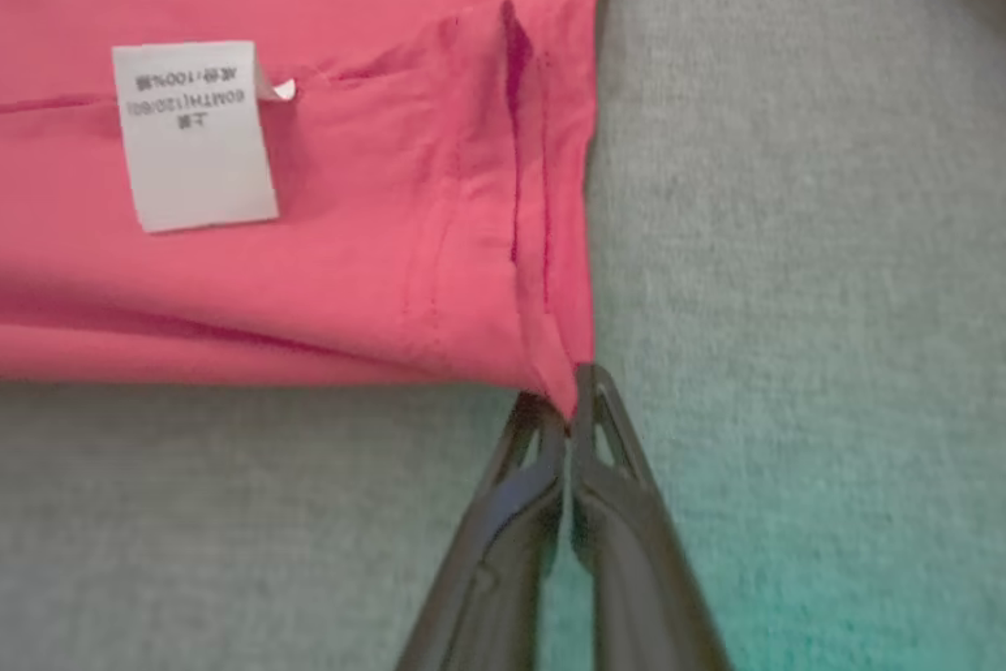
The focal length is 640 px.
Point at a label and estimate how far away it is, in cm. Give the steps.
Pixel: (190, 85)
Edge pixels: (194, 43), (214, 225)
Apparent size = √((214 − 194)² + (225 − 43)²) = 183 px
Physical size ≈ 3.7 cm
Depth = focal length × physical size ÷ apparent size = 640 × 3.7 ÷ 183 = 12.9 cm
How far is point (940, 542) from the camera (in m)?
0.102
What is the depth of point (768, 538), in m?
0.104
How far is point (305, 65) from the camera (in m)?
0.172
